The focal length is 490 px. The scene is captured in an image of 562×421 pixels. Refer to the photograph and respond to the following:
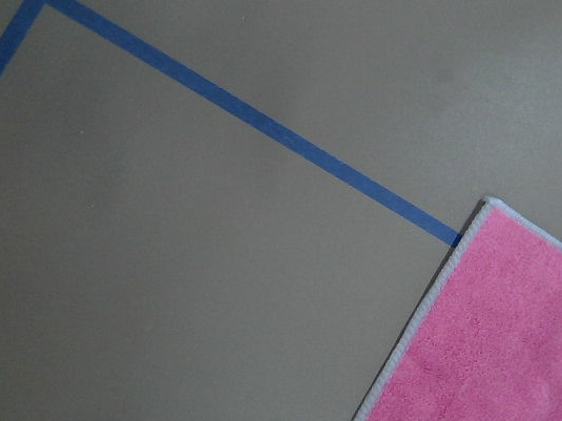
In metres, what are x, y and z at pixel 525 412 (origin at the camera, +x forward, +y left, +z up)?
(0.317, -0.164, -0.135)

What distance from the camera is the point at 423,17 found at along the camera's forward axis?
306 mm

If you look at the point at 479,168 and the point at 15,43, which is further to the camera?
the point at 479,168

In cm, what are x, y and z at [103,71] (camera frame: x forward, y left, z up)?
(27.8, 9.9, 7.7)

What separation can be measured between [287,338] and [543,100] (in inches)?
8.99

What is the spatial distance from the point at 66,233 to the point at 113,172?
0.140 feet

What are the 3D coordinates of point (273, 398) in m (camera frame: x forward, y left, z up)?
(0.293, 0.004, -0.114)

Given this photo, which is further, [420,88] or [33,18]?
[420,88]

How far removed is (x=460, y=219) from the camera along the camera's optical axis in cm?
31.1

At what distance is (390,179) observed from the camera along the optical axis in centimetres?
30.3

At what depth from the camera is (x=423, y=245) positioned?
307 millimetres

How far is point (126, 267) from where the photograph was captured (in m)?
0.28

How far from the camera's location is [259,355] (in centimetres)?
29.1

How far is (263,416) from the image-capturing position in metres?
0.29

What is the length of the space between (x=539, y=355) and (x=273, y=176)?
21.5cm

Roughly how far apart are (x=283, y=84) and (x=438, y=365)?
0.20 m

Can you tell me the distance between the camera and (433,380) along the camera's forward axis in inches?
12.08

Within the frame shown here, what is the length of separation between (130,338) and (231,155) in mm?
120

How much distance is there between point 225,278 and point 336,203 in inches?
3.20

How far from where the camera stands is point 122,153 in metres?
0.28

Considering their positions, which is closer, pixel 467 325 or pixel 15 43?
pixel 15 43
